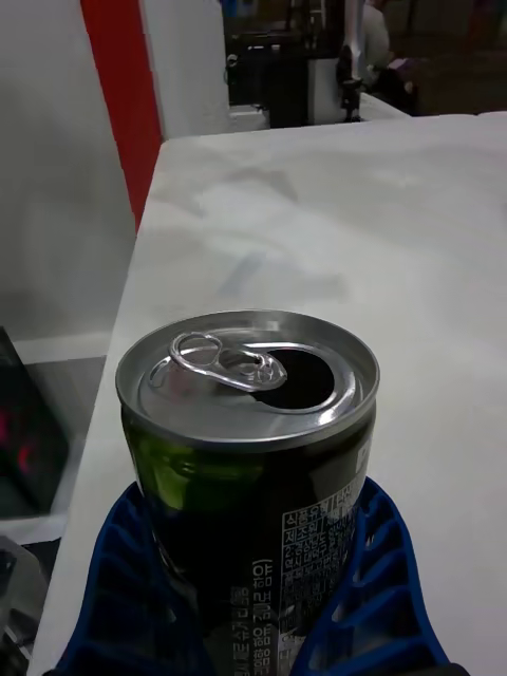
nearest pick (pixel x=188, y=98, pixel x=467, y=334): Pixel x=467, y=334.
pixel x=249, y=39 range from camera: 2206 millimeters.
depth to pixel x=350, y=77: 2123 millimeters.
